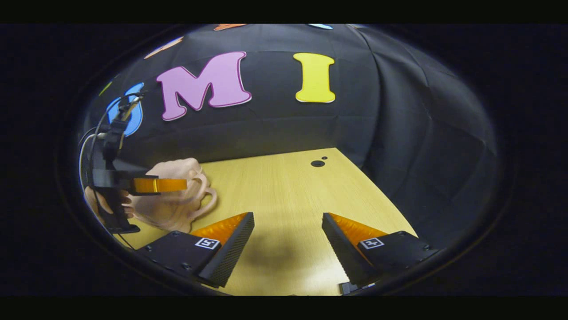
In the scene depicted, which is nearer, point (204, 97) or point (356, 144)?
point (204, 97)

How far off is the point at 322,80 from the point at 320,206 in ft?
1.658

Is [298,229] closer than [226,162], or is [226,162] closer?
[298,229]

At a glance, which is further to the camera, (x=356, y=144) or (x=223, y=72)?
(x=356, y=144)

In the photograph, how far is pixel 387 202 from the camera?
32.2 cm

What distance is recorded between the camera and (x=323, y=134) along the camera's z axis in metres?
0.592

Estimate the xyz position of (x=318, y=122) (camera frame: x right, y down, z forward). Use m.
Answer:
(0.141, -0.193, 0.553)

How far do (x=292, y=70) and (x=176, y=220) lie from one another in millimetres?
636

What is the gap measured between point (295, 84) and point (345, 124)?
0.305 meters

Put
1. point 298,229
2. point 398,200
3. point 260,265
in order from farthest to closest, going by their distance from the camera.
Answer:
point 398,200
point 298,229
point 260,265

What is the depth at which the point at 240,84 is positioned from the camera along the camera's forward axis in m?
0.401

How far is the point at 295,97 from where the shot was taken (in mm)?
468

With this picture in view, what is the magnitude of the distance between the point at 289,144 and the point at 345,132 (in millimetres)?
274

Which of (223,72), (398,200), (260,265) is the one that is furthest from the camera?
(398,200)

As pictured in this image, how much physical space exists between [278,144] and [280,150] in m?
0.040

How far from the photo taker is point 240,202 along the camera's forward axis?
0.396m

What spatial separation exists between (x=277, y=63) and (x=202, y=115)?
1.138 feet

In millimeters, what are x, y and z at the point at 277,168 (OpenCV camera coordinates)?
(-27, 20, 543)

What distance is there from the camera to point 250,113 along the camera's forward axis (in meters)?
0.478

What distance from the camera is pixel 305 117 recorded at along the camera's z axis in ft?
1.735

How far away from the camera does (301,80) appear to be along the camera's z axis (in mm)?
430

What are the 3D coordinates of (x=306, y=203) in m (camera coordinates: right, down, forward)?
(0.062, 0.126, 0.374)

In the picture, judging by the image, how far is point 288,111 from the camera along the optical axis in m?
0.500
